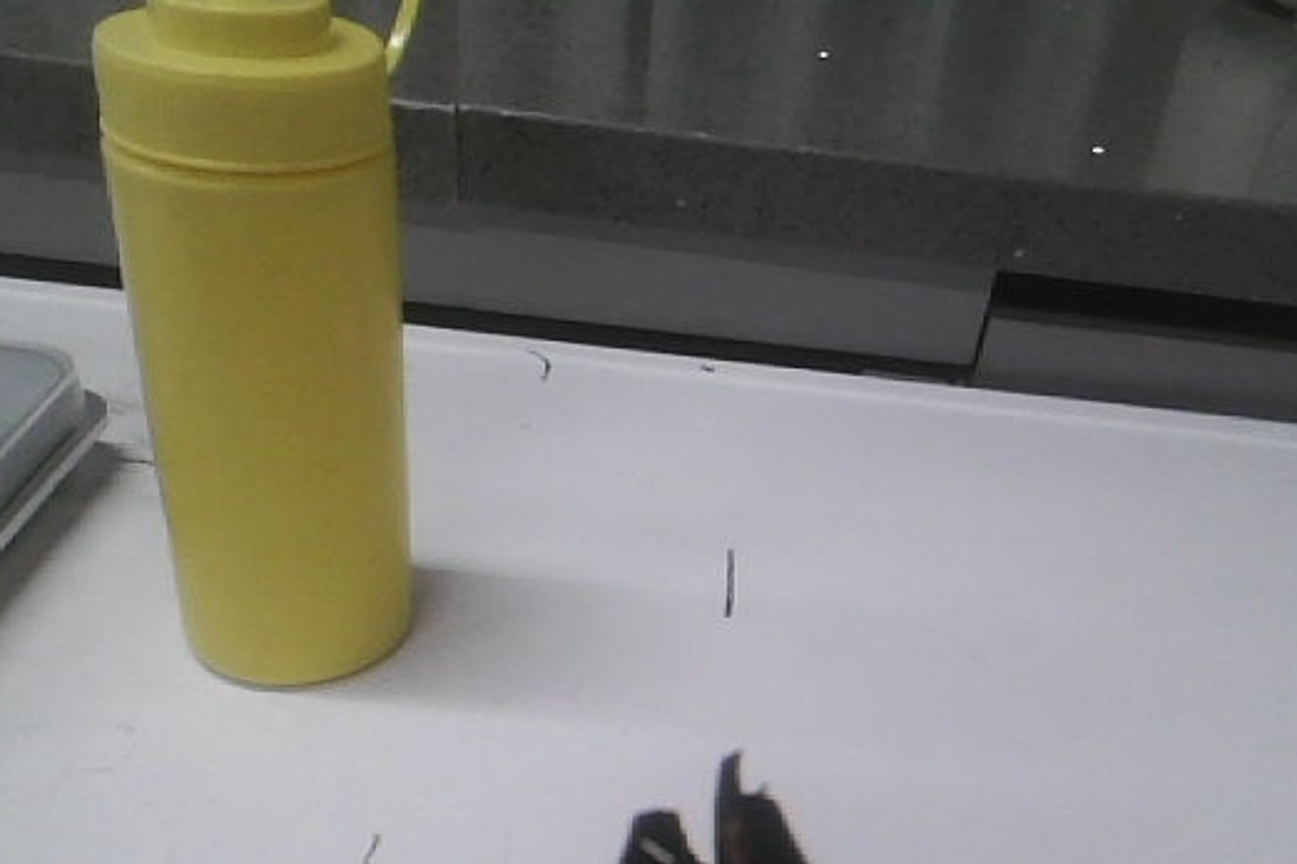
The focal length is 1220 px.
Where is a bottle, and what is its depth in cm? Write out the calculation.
Pixel: (250, 153)
Endpoints: (138, 349), (399, 325)
Size in pixels = √((399 - 138)² + (349 - 325)²) = 262 px
Physical size ≈ 5.9 cm
Depth = focal length × physical size / size in pixels = 1220 × 5.9 / 262 = 27.5 cm
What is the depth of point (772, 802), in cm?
31.9
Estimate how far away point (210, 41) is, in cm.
25.4
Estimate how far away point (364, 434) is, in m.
0.301
